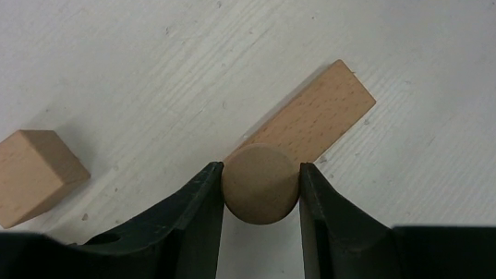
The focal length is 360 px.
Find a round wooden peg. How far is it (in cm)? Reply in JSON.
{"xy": [260, 193], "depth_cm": 14.2}
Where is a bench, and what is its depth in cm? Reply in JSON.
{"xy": [162, 16], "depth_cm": 18.6}
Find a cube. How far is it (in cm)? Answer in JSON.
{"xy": [25, 175], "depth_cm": 14.7}
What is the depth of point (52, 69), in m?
0.178
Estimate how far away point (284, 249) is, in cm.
19.2
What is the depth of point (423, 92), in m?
0.206
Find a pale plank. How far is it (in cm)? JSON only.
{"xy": [319, 113], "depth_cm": 17.7}
